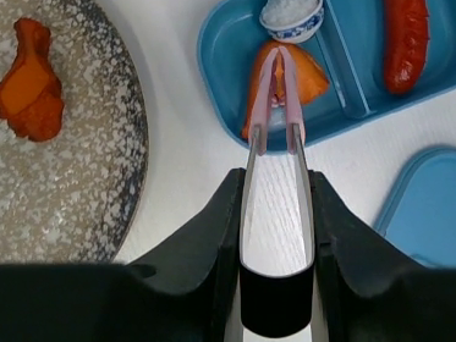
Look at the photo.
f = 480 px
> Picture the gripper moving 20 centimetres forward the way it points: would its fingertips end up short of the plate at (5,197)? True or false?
false
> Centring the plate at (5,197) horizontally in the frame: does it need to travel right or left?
right
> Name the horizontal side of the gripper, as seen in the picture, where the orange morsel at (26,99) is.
left
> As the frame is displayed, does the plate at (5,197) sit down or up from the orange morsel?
down
